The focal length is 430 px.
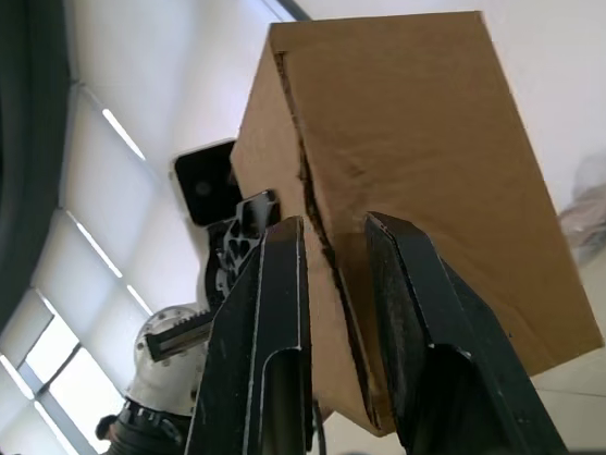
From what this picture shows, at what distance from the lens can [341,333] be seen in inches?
4.10

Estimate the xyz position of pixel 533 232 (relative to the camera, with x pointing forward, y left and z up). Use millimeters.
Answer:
(116, -63, -1)

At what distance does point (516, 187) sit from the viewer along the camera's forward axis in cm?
11.8

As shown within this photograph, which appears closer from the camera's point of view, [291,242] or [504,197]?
[291,242]

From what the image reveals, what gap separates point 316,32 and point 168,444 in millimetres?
263

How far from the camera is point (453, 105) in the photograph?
118 mm

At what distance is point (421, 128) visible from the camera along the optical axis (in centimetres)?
11.5

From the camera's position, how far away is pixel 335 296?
4.04 inches

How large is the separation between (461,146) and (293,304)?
0.076 m

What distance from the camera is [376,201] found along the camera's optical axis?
108 mm

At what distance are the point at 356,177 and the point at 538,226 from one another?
5.4 centimetres

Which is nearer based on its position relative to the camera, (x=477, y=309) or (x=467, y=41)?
(x=477, y=309)

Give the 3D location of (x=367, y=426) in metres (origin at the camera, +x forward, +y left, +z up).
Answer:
(0.100, -0.015, -0.046)

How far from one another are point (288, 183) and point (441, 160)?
4.2cm

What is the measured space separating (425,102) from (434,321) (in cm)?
7.4

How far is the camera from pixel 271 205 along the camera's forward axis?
13.2 cm

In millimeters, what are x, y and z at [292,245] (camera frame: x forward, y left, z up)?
(80, 2, -3)

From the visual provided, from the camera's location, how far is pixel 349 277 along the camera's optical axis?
102mm

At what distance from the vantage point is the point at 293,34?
11.1cm

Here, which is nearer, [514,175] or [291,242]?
[291,242]
